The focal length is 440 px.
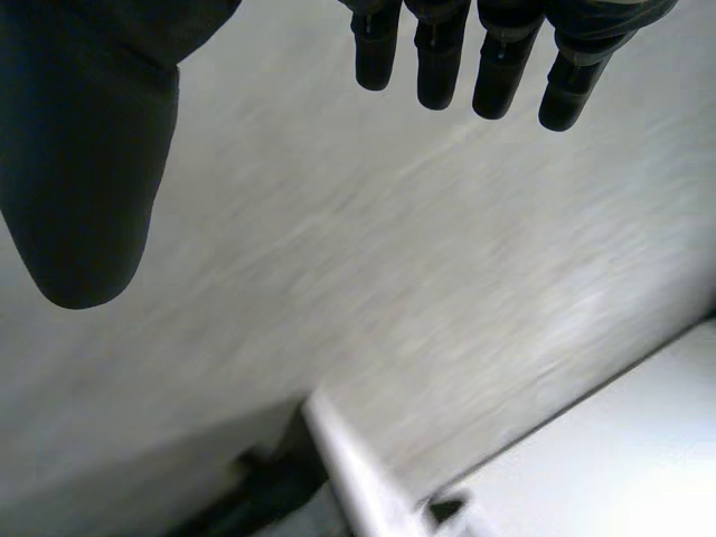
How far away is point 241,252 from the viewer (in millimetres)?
808

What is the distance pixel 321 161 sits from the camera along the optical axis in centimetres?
76.5

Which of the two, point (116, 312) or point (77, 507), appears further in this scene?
point (77, 507)

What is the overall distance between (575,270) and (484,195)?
0.51 m

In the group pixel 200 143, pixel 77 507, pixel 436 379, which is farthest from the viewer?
pixel 436 379

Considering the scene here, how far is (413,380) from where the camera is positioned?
4.249 feet

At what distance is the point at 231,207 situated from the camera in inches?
29.49

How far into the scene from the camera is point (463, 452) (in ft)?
5.80

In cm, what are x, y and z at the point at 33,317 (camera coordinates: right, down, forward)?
(-53.3, 8.7, 72.5)

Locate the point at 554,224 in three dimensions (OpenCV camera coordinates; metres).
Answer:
(0.510, -0.103, 1.120)

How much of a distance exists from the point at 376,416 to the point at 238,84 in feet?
3.38

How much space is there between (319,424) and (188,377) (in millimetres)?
348

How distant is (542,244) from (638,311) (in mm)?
762

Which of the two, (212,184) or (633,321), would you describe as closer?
(212,184)

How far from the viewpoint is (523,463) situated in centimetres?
164.0

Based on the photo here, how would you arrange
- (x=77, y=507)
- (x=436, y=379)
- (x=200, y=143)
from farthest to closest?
1. (x=436, y=379)
2. (x=77, y=507)
3. (x=200, y=143)

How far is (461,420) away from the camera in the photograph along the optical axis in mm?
1583

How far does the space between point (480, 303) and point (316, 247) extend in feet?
1.79

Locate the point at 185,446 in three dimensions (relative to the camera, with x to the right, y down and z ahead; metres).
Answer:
(-0.413, 0.445, 1.070)

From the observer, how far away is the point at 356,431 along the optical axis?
4.387ft

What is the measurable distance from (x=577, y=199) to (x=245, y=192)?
32.56 inches

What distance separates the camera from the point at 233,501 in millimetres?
1289
